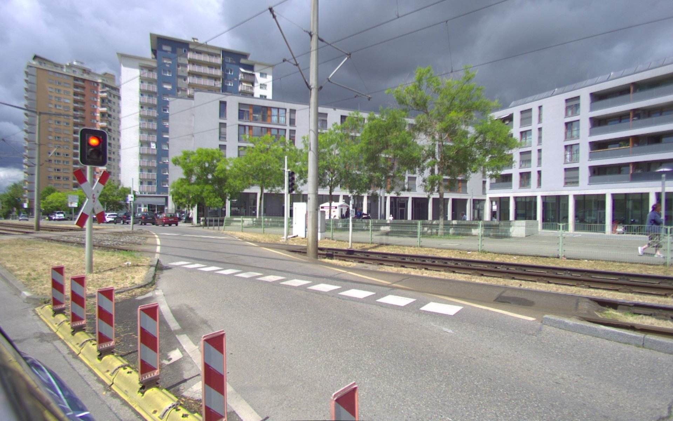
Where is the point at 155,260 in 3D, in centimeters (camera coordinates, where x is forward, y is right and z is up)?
(1045, -525, -148)

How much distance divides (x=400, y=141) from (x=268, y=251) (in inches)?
329

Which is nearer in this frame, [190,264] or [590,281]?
[590,281]

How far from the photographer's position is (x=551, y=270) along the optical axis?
9.30 m

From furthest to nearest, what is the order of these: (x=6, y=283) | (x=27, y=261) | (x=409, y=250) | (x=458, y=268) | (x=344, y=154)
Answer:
1. (x=344, y=154)
2. (x=409, y=250)
3. (x=27, y=261)
4. (x=458, y=268)
5. (x=6, y=283)

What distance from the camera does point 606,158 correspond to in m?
39.5

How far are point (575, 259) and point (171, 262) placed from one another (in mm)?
12363

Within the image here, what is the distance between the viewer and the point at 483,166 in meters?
16.9

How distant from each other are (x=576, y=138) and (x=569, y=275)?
42.3 metres

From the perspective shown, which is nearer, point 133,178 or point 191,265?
point 191,265

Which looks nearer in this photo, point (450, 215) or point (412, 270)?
point (412, 270)

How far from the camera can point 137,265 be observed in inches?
360

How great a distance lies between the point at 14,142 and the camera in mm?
27942

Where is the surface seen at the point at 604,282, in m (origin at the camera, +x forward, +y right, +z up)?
(8.51, 6.64, -1.74)

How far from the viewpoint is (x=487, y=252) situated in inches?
496

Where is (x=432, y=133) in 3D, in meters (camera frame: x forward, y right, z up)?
(16.98, 4.93, 3.55)

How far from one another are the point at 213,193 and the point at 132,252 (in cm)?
2204

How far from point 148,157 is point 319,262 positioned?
81582 millimetres

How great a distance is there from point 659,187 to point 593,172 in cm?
675

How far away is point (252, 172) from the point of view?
28.9 m

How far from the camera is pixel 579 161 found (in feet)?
137

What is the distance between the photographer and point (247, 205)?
49012mm

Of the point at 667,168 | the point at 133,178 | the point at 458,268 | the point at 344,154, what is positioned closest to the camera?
the point at 458,268
